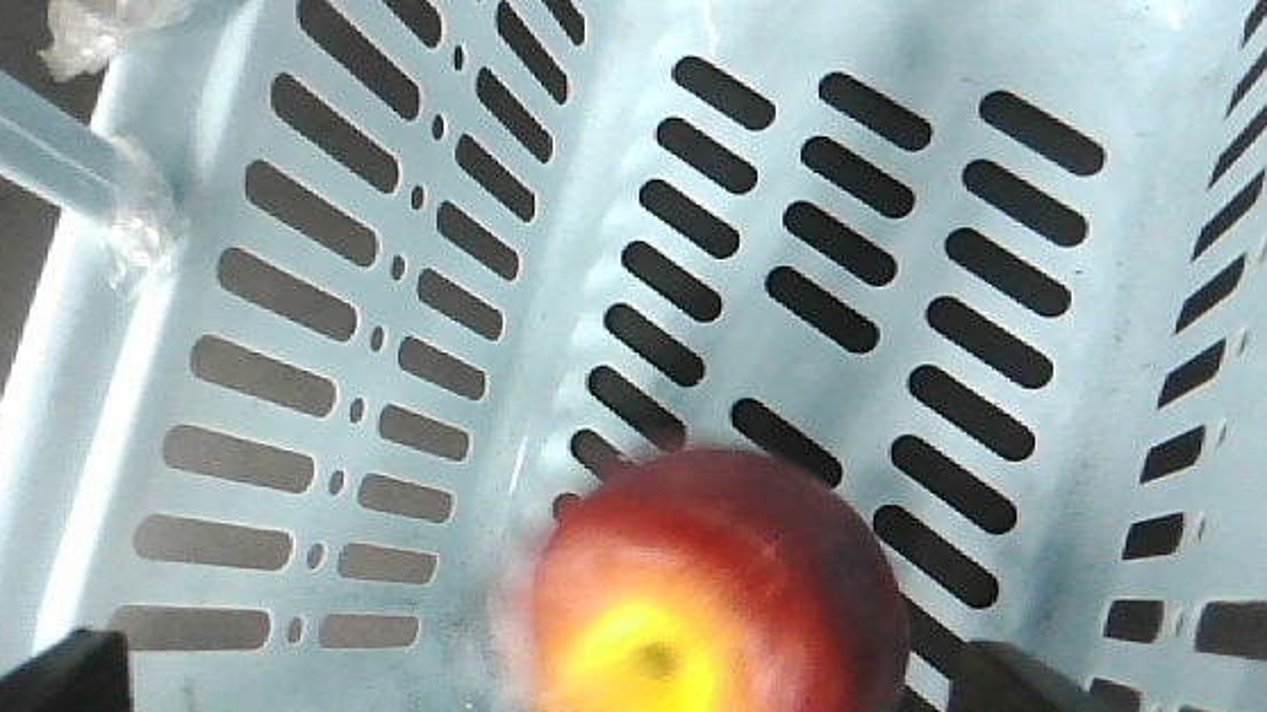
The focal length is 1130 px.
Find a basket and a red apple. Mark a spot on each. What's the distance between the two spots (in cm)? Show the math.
Basket: pixel (895, 210), depth ≈ 29.8 cm
Red apple: pixel (713, 660), depth ≈ 21.7 cm
Gap across the image ≈ 11.7 cm
Depth gap = 29.8 − 21.7 = 8.1 cm
Straight-line distance = √(gap across the image² + depth gap²) = √(11.7² + 8.1²) = 14.2 cm
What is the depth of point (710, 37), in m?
0.32
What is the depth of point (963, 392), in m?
0.28
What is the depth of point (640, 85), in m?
0.32
